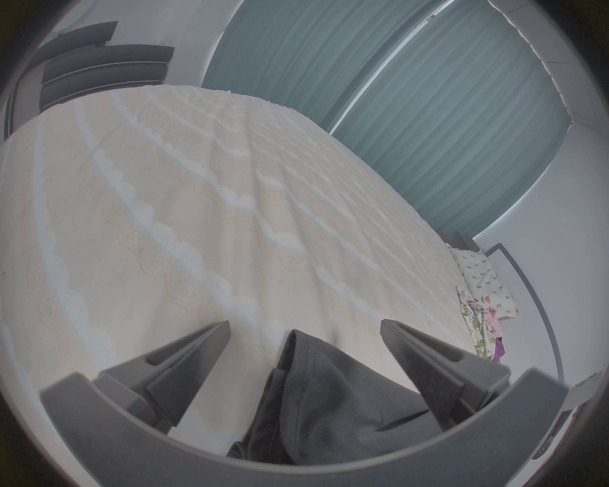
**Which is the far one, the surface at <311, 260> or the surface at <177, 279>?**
surface at <311, 260>

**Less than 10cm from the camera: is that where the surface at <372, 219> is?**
no

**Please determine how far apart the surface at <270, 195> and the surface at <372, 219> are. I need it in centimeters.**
24.3

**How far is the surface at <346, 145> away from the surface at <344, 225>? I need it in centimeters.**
133.2

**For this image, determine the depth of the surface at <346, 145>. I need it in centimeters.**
126.3

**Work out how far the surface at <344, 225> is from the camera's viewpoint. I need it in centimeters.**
25.2

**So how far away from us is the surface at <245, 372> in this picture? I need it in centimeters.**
7.9

